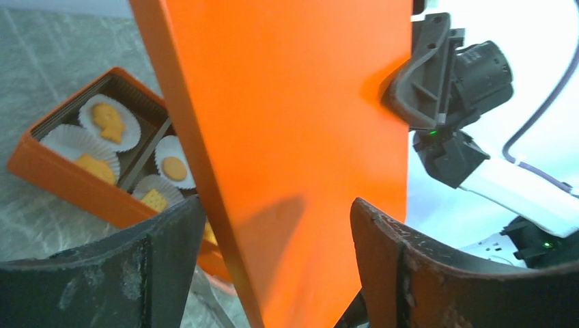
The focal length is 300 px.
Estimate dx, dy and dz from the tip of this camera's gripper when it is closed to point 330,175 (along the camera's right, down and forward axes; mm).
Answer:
(30, -12, 23)

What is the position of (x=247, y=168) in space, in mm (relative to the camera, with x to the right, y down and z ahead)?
(-17, 1, 119)

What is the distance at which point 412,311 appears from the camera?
0.245ft

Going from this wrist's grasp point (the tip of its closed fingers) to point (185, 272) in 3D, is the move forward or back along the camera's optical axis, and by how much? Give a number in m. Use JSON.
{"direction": "back", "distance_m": 0.029}

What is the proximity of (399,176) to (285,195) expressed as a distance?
0.162 metres

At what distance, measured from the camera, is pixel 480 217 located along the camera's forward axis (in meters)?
0.759

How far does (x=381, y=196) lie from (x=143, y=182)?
0.313 meters

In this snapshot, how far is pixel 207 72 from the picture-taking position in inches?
3.78

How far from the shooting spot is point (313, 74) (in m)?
0.141

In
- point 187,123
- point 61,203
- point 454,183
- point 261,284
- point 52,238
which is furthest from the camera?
point 454,183

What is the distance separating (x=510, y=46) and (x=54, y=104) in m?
0.825

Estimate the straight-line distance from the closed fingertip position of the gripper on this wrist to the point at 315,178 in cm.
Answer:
2.6

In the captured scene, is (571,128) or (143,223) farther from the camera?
(571,128)

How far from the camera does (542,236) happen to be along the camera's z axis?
0.428m

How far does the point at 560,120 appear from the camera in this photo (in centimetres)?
65.2

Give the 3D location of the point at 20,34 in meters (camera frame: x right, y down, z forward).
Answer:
(-0.378, -0.185, 0.412)

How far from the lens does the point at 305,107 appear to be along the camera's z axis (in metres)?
0.142

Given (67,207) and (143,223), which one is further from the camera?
(67,207)

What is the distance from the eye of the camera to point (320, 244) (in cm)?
18.1

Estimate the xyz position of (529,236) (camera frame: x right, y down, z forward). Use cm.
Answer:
(36.6, 10.7, 44.3)

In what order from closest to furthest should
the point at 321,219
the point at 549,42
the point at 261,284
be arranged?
the point at 261,284 → the point at 321,219 → the point at 549,42

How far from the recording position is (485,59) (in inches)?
12.07

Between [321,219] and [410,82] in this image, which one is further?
[410,82]

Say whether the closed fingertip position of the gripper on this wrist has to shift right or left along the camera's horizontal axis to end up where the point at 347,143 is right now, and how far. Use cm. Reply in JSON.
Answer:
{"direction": "right", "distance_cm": 4.2}

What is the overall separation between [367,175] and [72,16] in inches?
23.11

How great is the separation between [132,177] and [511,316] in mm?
397

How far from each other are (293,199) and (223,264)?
30.4cm
